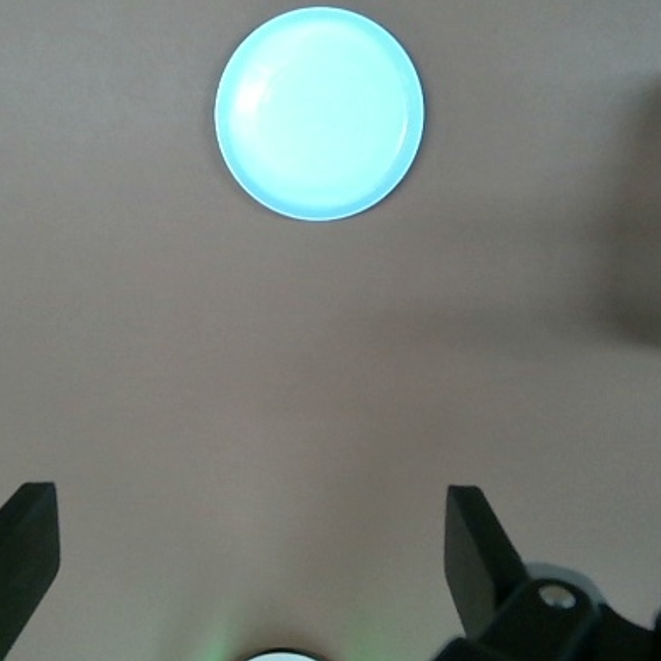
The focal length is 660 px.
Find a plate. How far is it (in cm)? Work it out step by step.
Pixel: (318, 101)
Opposite edges: (319, 7), (319, 220)
Span in pixels = 220 − 7 = 213 px
True span ≈ 18.5 cm
Depth = focal length × true span / span in pixels = 660 × 18.5 / 213 = 57.3 cm
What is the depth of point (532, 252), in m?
0.62
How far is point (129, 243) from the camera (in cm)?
63.4
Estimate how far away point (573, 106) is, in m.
0.59
